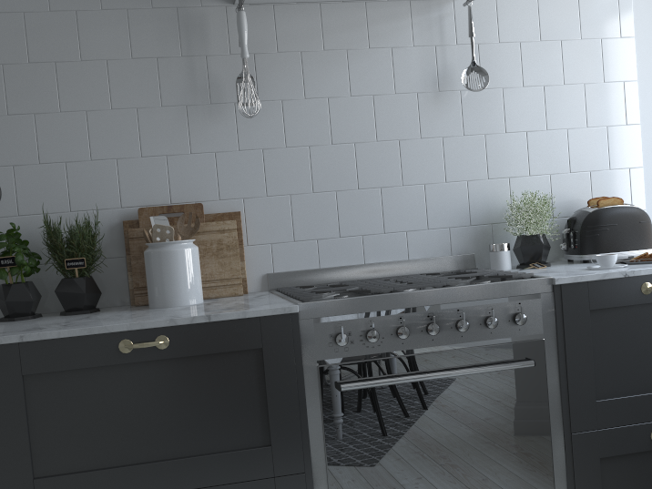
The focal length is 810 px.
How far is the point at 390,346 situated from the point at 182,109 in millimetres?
1122

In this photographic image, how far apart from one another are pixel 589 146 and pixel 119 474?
6.84 feet

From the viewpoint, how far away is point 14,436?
2.10 meters

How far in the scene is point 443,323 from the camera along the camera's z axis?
7.72 feet

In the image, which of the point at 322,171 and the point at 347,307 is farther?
the point at 322,171

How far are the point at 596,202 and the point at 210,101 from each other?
1429mm

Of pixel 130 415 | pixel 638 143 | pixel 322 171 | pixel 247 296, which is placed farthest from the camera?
pixel 638 143

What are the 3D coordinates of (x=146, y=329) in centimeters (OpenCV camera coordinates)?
(-48, 23, 217)

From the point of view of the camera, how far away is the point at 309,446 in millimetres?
2267

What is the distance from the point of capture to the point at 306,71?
2880 millimetres

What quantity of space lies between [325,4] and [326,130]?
1.47ft

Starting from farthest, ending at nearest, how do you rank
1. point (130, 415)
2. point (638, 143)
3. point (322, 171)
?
point (638, 143) → point (322, 171) → point (130, 415)

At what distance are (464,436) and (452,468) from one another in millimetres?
101

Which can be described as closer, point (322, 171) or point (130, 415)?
point (130, 415)

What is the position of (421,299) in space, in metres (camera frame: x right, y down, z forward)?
(0.28, 0.16, 2.34)

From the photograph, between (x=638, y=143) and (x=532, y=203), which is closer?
(x=532, y=203)

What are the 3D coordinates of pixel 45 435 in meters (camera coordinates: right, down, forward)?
(-0.74, 0.51, 2.13)

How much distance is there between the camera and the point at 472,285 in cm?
237

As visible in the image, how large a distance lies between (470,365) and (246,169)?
105 centimetres

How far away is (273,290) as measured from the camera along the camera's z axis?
280cm

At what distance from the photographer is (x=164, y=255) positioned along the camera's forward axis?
8.27 ft

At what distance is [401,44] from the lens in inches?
116

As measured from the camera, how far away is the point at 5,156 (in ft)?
8.78
